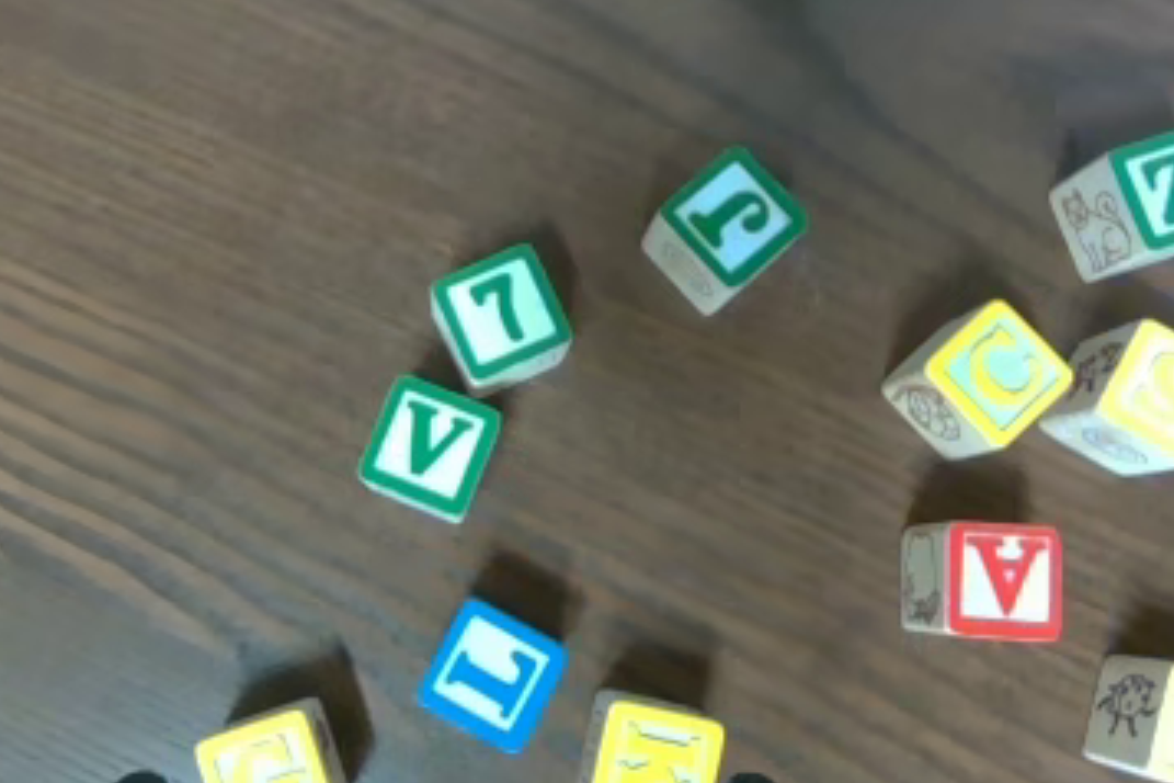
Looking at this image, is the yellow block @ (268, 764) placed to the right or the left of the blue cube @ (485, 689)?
left
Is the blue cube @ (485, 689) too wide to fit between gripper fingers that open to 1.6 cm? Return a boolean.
true
